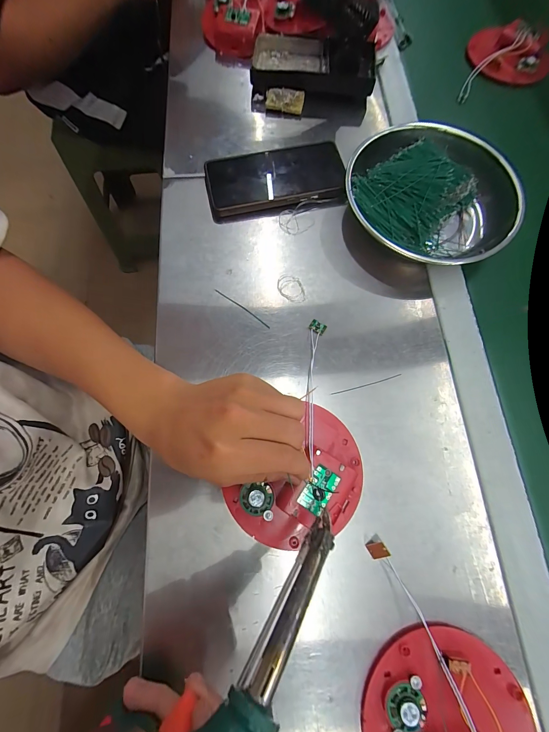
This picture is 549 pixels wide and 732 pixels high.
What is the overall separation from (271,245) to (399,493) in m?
0.286

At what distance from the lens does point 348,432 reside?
270mm

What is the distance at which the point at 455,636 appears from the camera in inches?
9.13

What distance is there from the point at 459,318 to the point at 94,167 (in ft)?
3.361

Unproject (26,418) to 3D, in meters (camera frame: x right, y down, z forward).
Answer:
(-0.220, 0.047, 0.261)

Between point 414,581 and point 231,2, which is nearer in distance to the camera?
point 414,581

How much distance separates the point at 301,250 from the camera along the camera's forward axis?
1.101 ft

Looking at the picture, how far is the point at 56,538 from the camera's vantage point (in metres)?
0.289

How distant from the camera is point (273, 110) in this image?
40.1 centimetres

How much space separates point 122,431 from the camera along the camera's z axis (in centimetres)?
32.7

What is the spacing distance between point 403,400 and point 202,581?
28.8cm

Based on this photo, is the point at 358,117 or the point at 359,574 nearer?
the point at 359,574

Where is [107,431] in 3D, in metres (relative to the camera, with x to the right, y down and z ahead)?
(-0.186, 0.073, 0.326)

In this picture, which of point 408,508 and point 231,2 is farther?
point 231,2

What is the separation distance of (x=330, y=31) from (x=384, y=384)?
0.498 metres

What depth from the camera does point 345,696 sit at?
0.721ft

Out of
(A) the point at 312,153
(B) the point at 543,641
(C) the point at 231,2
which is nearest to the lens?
(B) the point at 543,641

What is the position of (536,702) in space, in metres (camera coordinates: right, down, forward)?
(0.201, 0.259, 0.226)

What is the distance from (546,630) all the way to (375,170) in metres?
0.468

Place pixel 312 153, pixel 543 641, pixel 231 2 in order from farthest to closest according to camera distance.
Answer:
pixel 231 2 → pixel 312 153 → pixel 543 641

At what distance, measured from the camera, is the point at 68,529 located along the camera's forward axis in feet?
0.970

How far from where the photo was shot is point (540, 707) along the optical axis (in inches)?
8.88

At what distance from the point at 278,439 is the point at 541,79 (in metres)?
0.690
